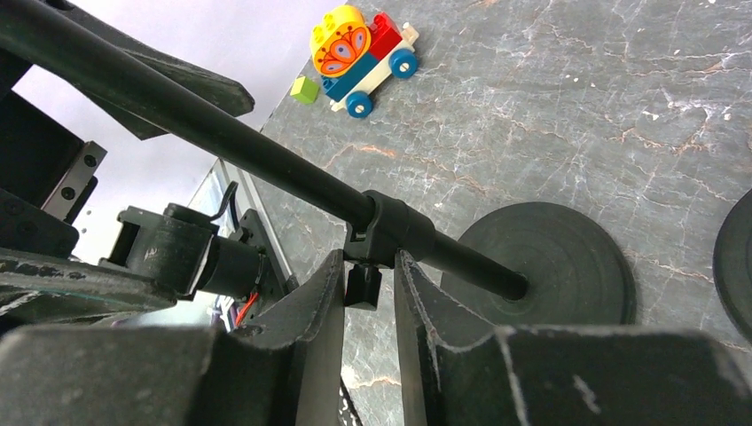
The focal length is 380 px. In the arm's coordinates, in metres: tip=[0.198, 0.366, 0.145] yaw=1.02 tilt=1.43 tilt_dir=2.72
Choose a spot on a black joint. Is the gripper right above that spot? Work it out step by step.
Black joint: at (364, 277)
Where the gripper would land: (370, 257)
Gap right in the image ~ 0.003 m
Gap up in the image ~ -0.011 m
Image right, in the arm's axes = (cos(yaw), sin(yaw)) = (cos(1.02), sin(1.02)) = (0.523, 0.852)
Image up, in the arm's axes = (-sin(yaw), cos(yaw)) = (-0.852, 0.523)
Move = gap right * image right + gap up * image up = 0.003 * (0.523, 0.852) + (-0.011) * (-0.852, 0.523) = (0.011, -0.003) m
New position = tip + move = (0.198, 0.366) + (0.011, -0.003) = (0.209, 0.363) m
Length of the move = sqrt(0.011**2 + (-0.003)**2) = 0.011 m
Lined up (within 0.02 m)? 0.011 < 0.02, so yes
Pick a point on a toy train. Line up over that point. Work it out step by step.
Toy train: at (361, 52)
Where the gripper would land: (370, 257)
Gap right in the image ~ -0.083 m
Gap up in the image ~ 0.257 m
Image right, in the arm's axes = (cos(yaw), sin(yaw)) = (cos(1.02), sin(1.02)) = (0.523, 0.852)
Image up, in the arm's axes = (-sin(yaw), cos(yaw)) = (-0.852, 0.523)
Move = gap right * image right + gap up * image up = -0.083 * (0.523, 0.852) + 0.257 * (-0.852, 0.523) = (-0.262, 0.064) m
New position = tip + move = (0.198, 0.366) + (-0.262, 0.064) = (-0.064, 0.430) m
Length of the move = sqrt((-0.262)**2 + 0.064**2) = 0.270 m
Lined up before the move (within 0.02 m)? 0.270 >= 0.02, so no
